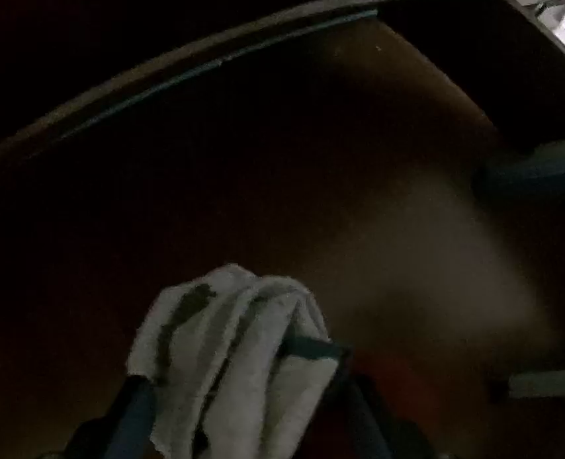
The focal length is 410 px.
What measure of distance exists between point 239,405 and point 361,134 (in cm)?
16.2

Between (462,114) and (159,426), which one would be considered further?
(462,114)

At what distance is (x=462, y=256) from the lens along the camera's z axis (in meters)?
0.187

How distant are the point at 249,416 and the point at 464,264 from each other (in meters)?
0.138

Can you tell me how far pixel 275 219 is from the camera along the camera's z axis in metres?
0.182

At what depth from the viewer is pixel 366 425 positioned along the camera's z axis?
0.096 metres

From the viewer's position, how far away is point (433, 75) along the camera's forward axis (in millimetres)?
249

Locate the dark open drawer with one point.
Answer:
(425, 241)

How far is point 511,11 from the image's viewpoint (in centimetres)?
17.6

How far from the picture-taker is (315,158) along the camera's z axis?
20.1 cm

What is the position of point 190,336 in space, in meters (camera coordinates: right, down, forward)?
(-0.025, 0.030, 0.108)

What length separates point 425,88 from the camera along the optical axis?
0.791 feet

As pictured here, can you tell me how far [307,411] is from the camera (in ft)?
0.329

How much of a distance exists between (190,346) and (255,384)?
0.074 ft

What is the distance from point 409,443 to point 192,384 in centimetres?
5.8

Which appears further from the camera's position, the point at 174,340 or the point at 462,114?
the point at 462,114

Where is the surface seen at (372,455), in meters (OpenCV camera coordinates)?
(0.023, 0.055, 0.088)
